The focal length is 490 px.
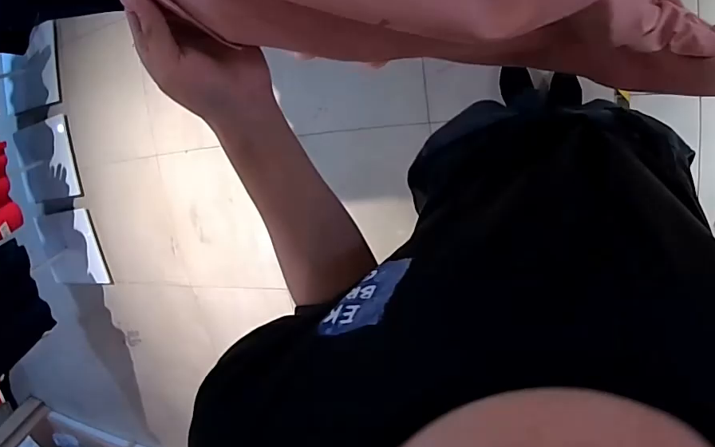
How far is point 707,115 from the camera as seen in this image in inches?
44.34

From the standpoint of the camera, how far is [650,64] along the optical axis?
42.7cm

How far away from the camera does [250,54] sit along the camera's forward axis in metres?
0.352

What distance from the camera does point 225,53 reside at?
337mm

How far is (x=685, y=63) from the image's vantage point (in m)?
0.397

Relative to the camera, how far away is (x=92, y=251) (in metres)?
1.957

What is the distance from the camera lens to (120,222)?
1.895 m

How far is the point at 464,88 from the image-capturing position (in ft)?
4.441

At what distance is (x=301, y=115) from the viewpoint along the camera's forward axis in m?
1.522
